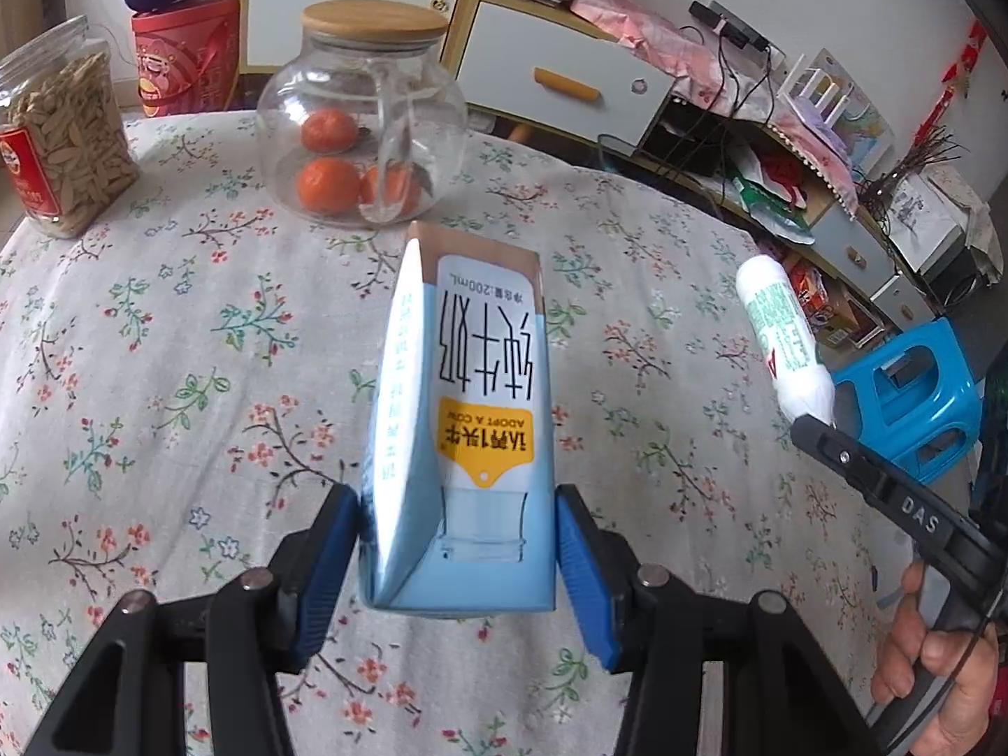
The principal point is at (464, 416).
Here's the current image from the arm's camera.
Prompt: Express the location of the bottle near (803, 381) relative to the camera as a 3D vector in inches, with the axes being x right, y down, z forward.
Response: (7.3, -0.1, 6.7)

